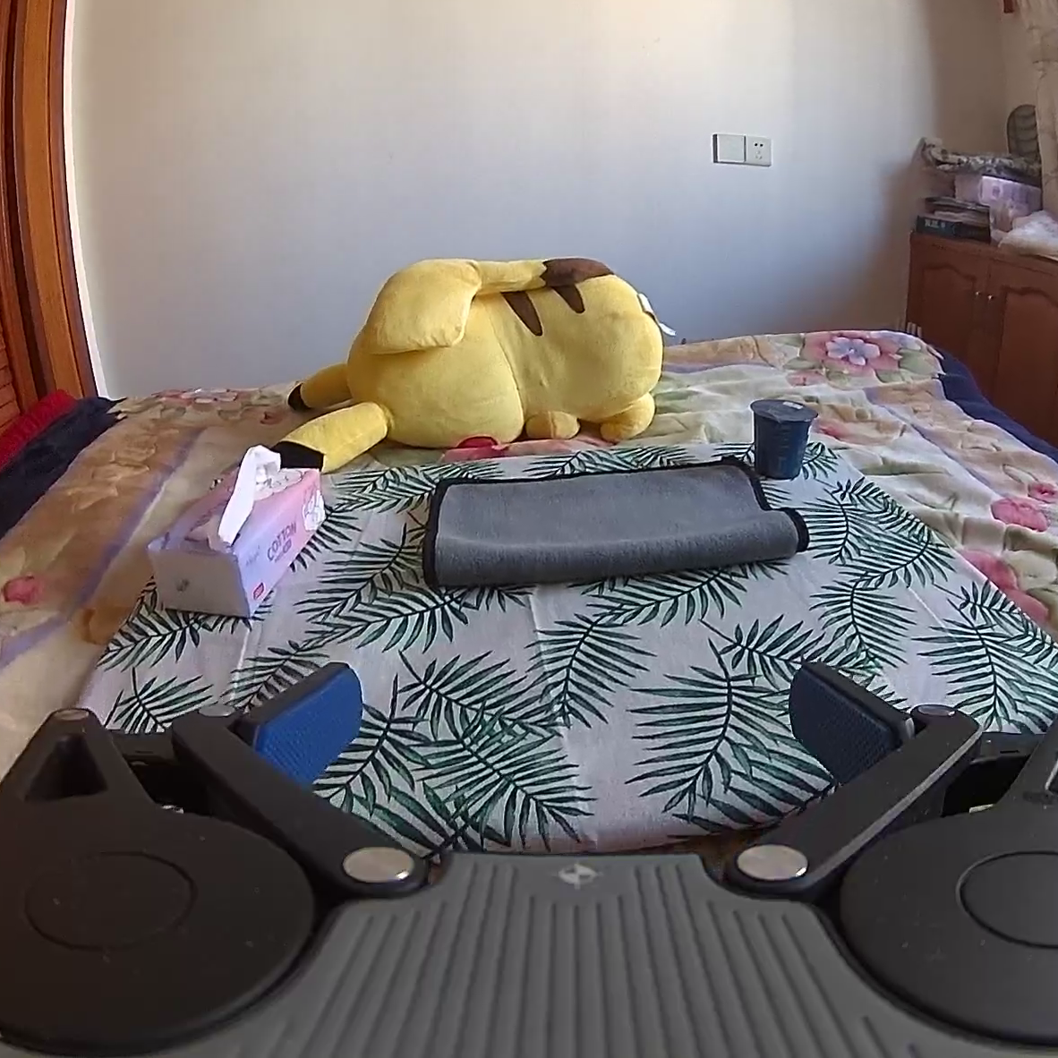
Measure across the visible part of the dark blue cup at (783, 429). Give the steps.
Physical span ≈ 7.8 cm
Endpoints: (783, 399), (783, 479)
Span in pixels = 479 − 399 = 80 px
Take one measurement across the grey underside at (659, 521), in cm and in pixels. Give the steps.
Physical span ≈ 26.5 cm
Endpoints: (435, 539), (781, 512)
Span in pixels = √((781 − 435)² + (539 − 512)²) = 347 px
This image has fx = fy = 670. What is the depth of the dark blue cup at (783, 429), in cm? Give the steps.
Depth = focal length × physical span / span in pixels = 670 × 7.8 / 80 = 65.3 cm
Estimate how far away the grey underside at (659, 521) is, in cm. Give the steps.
Depth = focal length × physical span / span in pixels = 670 × 26.5 / 347 = 51.2 cm
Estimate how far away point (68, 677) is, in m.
0.369
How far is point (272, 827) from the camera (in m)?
0.065
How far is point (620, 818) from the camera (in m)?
0.279
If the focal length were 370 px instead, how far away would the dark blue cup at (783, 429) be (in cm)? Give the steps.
Depth = focal length × physical span / span in pixels = 370 × 7.8 / 80 = 36.1 cm
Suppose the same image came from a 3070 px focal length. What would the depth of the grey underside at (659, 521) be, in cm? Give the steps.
Depth = focal length × physical span / span in pixels = 3070 × 26.5 / 347 = 234.5 cm
